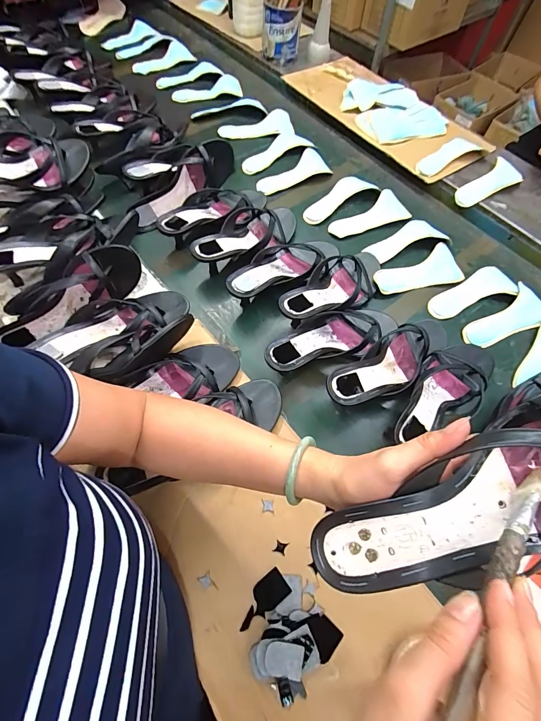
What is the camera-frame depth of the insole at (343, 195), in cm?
72.9
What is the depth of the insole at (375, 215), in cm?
70.8
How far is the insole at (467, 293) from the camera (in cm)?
62.5
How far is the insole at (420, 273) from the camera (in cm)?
63.5
